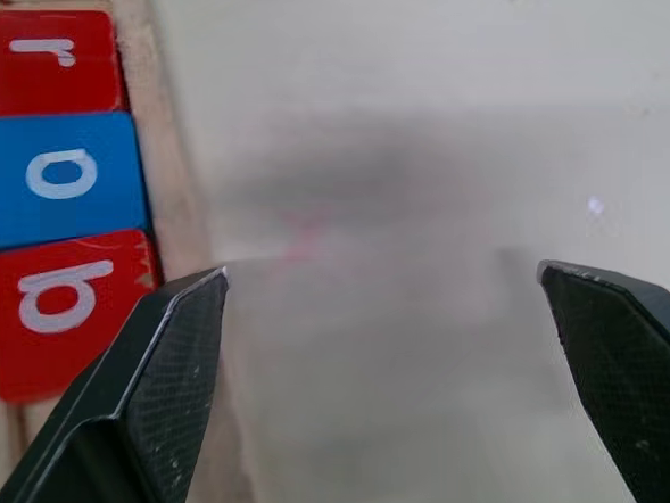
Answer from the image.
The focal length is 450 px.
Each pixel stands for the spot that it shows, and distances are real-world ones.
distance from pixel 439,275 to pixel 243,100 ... 0.07 meters.
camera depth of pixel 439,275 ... 0.11 meters.
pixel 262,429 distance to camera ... 0.09 meters.
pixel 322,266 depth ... 0.11 meters.
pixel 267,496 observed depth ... 0.09 meters.
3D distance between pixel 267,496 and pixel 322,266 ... 0.05 meters.
